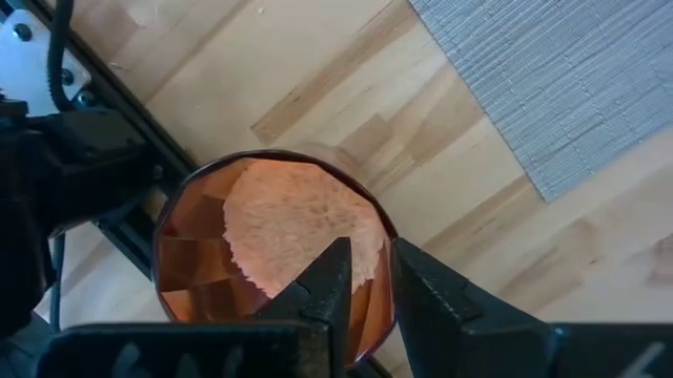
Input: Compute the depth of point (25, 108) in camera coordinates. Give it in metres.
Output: Approximately 0.136 m.
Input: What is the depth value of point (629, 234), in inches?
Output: 8.6 in or so.
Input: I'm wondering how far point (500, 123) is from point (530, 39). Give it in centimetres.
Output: Looks like 4.8 cm.
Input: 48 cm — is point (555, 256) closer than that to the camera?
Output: Yep
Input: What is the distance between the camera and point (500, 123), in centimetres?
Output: Maybe 20.4 cm.
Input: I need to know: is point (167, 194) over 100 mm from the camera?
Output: Yep
